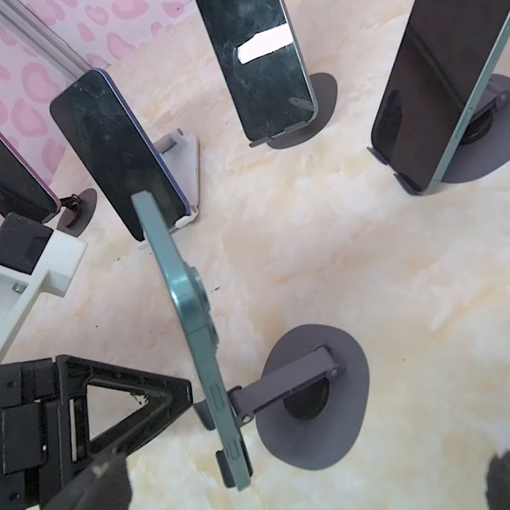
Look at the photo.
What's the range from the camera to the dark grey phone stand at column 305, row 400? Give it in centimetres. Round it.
27 cm
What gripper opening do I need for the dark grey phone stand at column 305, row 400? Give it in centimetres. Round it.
9 cm
